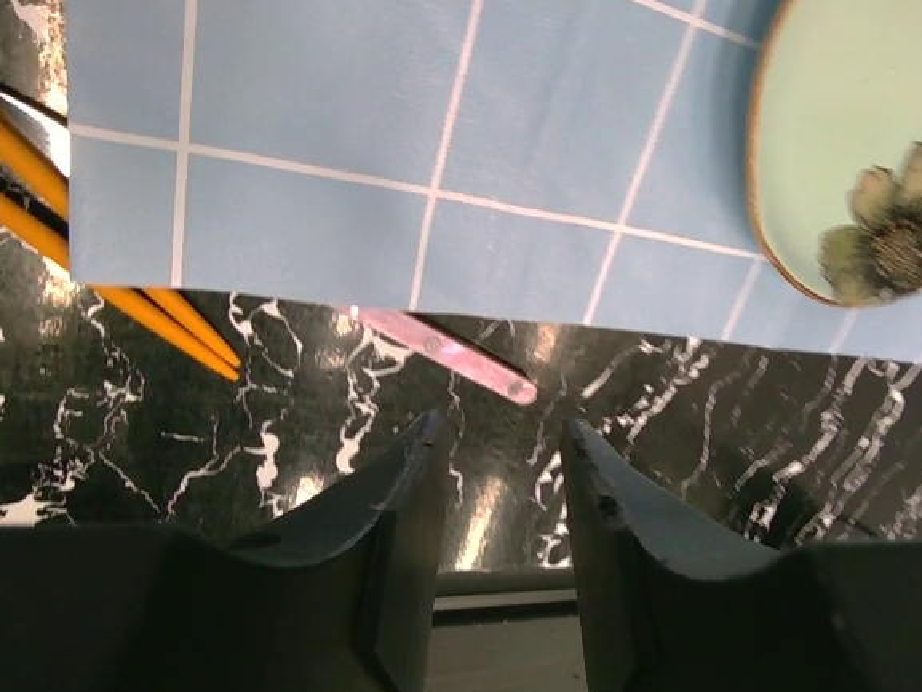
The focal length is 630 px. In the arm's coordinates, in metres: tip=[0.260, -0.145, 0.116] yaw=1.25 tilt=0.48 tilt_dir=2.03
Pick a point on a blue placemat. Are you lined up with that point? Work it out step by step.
Blue placemat: at (496, 138)
Spot straight below the gripper: (408, 261)
Error right in the image ≈ 0.036 m
Error up in the image ≈ 0.044 m
Image right, in the arm's axes = (cos(yaw), sin(yaw)) = (cos(1.25), sin(1.25)) = (0.315, 0.949)
Image up, in the arm's axes = (-sin(yaw), cos(yaw)) = (-0.949, 0.315)
Move = error right * image right + error up * image up = 0.036 * (0.315, 0.949) + 0.044 * (-0.949, 0.315) = (-0.030, 0.048) m
New position = tip + move = (0.260, -0.145) + (-0.030, 0.048) = (0.230, -0.097) m
Length of the move = sqrt((-0.030)^2 + 0.048^2) = 0.057 m
Lined up (within 0.02 m)? 0.057 >= 0.02, so no
